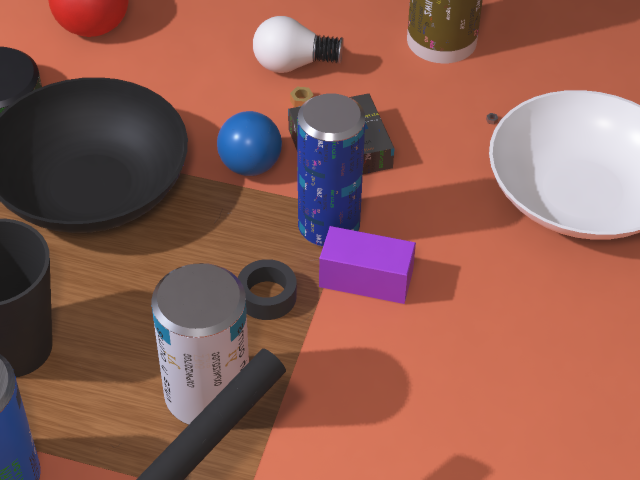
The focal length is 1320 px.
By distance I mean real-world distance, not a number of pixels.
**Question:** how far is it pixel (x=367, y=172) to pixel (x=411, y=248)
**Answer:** Roughly 0.129 metres

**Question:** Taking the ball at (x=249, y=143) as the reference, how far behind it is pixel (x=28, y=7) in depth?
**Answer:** Roughly 0.191 metres

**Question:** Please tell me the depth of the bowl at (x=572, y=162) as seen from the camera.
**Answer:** Roughly 1.181 metres

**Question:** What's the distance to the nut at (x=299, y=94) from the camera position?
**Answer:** Roughly 1.235 metres

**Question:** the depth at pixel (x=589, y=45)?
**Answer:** Roughly 1.291 metres

